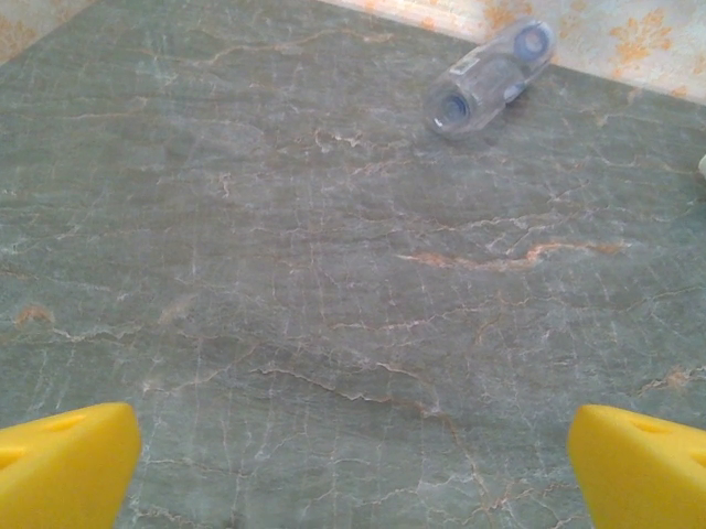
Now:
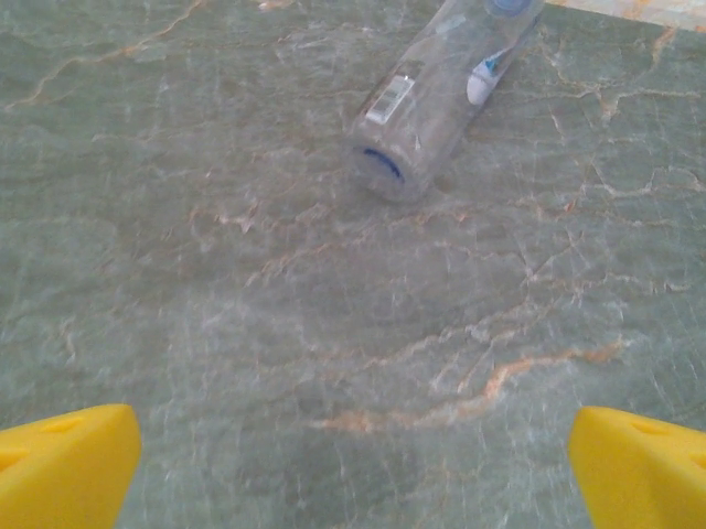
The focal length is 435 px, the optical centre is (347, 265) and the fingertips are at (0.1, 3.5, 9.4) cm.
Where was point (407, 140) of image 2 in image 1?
[475, 87]
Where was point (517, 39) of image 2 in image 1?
[536, 75]
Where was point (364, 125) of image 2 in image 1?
[448, 76]
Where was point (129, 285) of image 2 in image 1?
[270, 162]
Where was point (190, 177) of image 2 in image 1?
[315, 113]
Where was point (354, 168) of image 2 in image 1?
[432, 117]
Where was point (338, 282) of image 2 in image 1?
[418, 181]
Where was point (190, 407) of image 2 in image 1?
[310, 234]
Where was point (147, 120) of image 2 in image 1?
[287, 82]
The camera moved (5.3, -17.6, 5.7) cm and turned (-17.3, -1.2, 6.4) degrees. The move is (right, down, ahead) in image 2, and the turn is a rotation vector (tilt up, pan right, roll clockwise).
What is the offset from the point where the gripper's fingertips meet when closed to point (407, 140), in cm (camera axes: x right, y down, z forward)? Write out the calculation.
Same point in image 1: (475, 87)
Lens distortion: small
Without the rotation = (475, 87) rotated by (17.3, 1.2, -6.4) degrees = (479, -114)
Parallax in y = -114 - 140 = -254 px
Pixels from centre = -114 - 265 = -379 px
Depth = (focal length * move down - pixels from centre * move ahead) / parallax = (435 * (-17.6) - (-379) * 5.7) / (-254) = (-7656 - (-2160.3)) / (-254) = -5495.7 / (-254) = 21.6 cm
Right of the camera = (x - centre x) * depth / focal length = (407 - 347) * 21.6 / 435 = 3.0 cm
Down from the camera = (y - centre y) * depth / focal length = (140 - 265) * 21.6 / 435 = -6.2 cm
From the fingertips = (right, down, depth) - fingertips = (3.0, -6.2, 21.6) - (0.1, 3.5, 9.4) = (2.9, -9.7, 12.2) cm
Between the fingers? no
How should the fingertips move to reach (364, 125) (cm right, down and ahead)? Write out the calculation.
Same point in image 1: (448, 76)
Lens distortion: small
Without the rotation = (448, 76) rotated by (17.3, 1.2, -6.4) degrees = (446, -126)
Parallax in y = -126 - 125 = -251 px
Pixels from centre = -126 - 265 = -391 px
Depth = (focal length * move down - pixels from centre * move ahead) / parallax = (435 * (-17.6) - (-391) * 5.7) / (-251) = (-7656 - (-2228.7)) / (-251) = -5427.3 / (-251) = 21.6 cm
Right of the camera = (x - centre x) * depth / focal length = (364 - 347) * 21.6 / 435 = 0.8 cm
Down from the camera = (y - centre y) * depth / focal length = (125 - 265) * 21.6 / 435 = -7.0 cm
From the fingertips = (right, down, depth) - fingertips = (0.8, -7.0, 21.6) - (0.1, 3.5, 9.4) = (0.7, -10.5, 12.2) cm
Between the fingers? no
